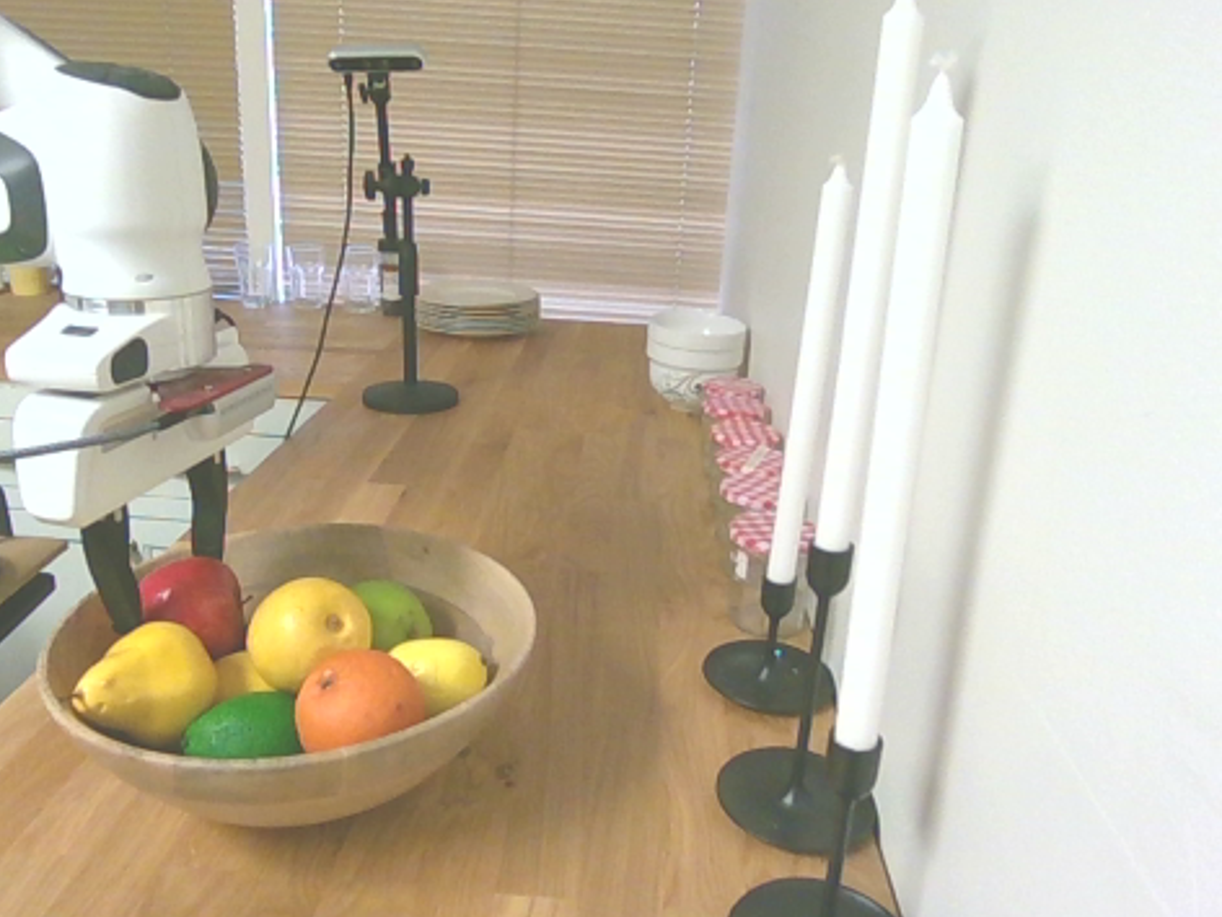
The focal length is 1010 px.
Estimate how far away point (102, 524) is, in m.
0.618
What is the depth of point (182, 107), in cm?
59.6
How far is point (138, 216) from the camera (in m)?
0.583
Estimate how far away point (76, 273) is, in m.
0.596
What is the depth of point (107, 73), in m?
0.570
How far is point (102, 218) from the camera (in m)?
0.579
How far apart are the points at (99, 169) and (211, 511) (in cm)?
25.4
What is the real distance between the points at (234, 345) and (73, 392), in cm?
15.3
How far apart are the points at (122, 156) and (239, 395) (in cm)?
20.2
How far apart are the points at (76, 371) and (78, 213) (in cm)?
9.5
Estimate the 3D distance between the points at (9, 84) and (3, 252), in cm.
20.1
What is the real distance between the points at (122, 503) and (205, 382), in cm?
10.4
